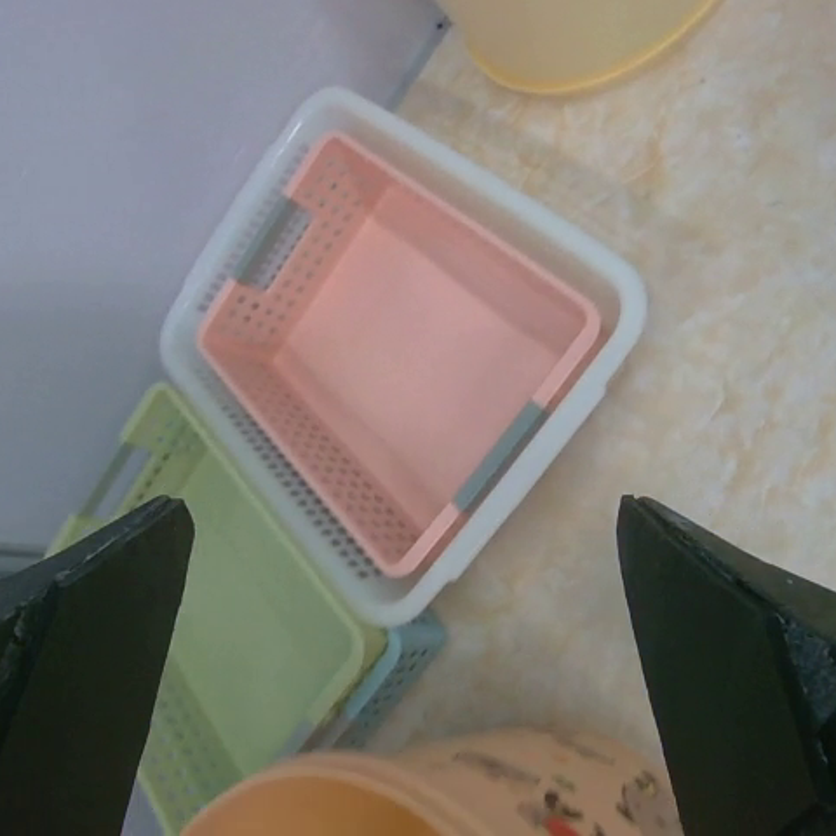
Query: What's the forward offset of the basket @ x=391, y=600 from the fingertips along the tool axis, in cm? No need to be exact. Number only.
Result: 13
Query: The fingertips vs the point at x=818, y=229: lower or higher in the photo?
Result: lower
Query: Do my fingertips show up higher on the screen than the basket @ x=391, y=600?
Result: yes
